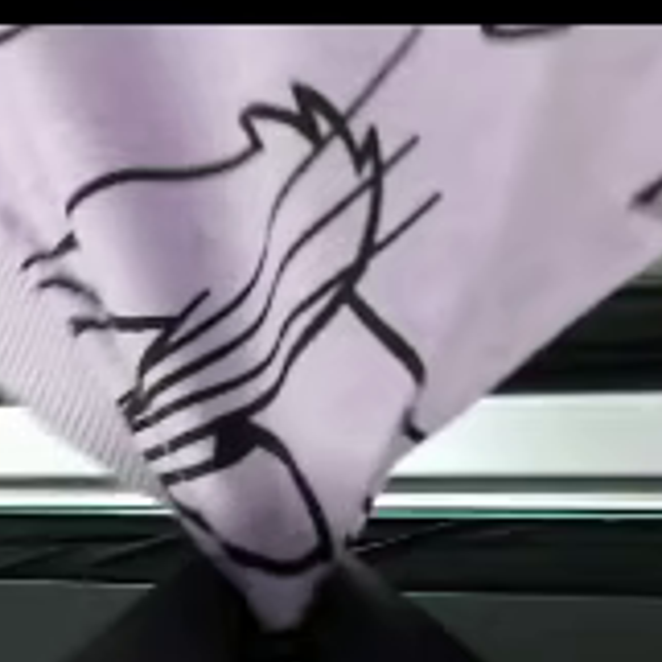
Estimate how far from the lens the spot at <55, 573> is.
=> Its depth is about 31.4 cm.
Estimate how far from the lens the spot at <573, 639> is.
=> Its depth is about 29.3 cm.
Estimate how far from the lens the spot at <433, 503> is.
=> Its depth is about 29.0 cm.
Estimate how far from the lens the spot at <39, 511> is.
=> Its depth is about 31.0 cm.
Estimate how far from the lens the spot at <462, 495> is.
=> Its depth is about 28.8 cm.
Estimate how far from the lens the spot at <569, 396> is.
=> Its depth is about 27.3 cm.
